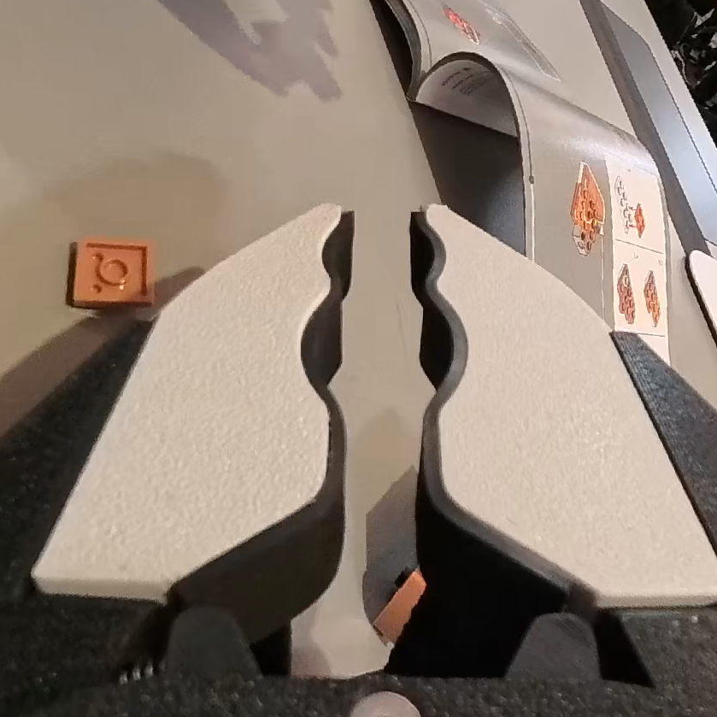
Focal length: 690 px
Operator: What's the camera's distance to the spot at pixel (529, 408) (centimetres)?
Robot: Around 8 centimetres
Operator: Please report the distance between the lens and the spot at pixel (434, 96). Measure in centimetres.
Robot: Around 28 centimetres
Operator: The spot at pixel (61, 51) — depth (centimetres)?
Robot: Around 17 centimetres
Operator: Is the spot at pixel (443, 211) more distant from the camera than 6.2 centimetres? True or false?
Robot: True
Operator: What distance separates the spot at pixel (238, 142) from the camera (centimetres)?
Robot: Around 21 centimetres
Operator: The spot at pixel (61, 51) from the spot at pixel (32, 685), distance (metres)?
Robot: Around 0.16 metres
